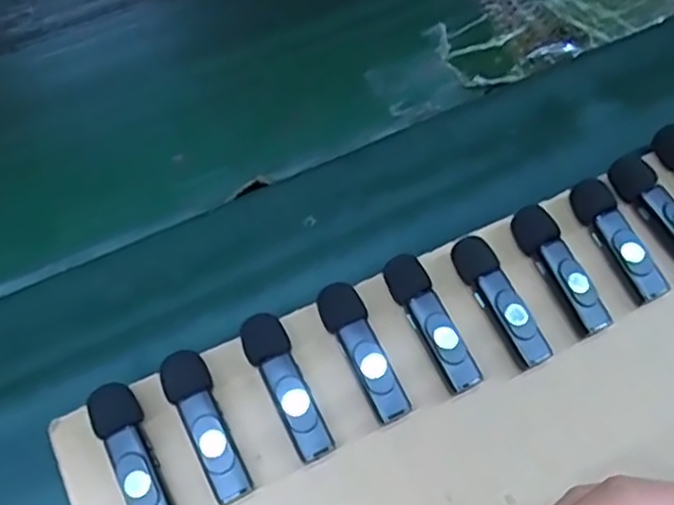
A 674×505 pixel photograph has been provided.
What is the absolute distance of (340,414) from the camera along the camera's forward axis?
11.74 inches

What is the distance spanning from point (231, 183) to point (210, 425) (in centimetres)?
14.3

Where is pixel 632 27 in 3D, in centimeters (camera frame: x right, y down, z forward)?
(18.2, -13.9, 42.6)

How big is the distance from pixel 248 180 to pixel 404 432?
157 millimetres

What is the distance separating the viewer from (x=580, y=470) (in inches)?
11.41

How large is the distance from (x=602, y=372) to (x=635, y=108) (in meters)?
0.154

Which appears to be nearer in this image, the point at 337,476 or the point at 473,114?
the point at 337,476

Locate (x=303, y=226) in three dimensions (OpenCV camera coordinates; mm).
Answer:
(-17, -13, 342)

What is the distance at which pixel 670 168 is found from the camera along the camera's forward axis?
353mm

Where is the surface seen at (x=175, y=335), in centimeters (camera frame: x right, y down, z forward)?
(-7.3, 3.8, 31.1)

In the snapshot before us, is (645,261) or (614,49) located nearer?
(645,261)

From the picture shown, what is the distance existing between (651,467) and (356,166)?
19.5 cm

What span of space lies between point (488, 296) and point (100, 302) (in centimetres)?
18.0

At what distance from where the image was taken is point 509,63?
0.409 m

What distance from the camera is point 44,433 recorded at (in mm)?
289

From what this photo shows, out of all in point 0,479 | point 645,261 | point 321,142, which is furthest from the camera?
point 321,142

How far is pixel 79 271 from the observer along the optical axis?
33.7 centimetres

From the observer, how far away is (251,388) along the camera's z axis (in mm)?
299

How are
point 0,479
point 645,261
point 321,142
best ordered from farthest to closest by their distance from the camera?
point 321,142 → point 645,261 → point 0,479

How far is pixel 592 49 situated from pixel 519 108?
0.070 meters

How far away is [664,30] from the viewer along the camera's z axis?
1.379 feet

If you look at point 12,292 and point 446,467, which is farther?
point 12,292

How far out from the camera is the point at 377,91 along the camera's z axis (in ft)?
1.298
